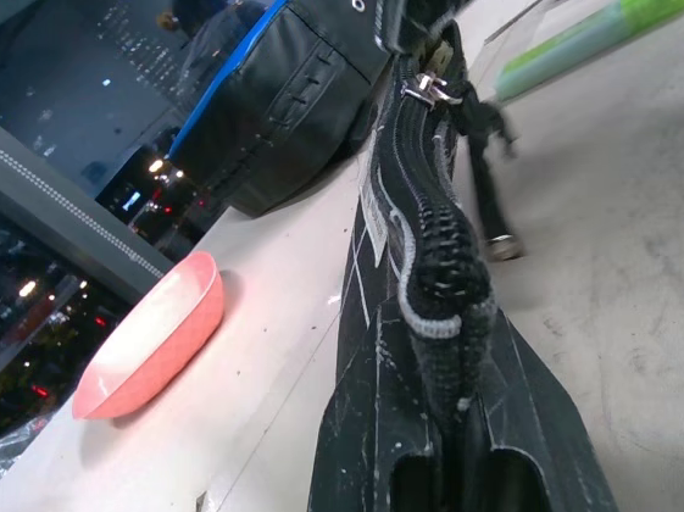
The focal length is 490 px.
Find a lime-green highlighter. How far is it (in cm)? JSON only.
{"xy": [601, 31], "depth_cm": 25.8}
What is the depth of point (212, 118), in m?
0.401
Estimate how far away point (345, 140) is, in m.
0.422
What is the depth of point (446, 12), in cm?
12.1
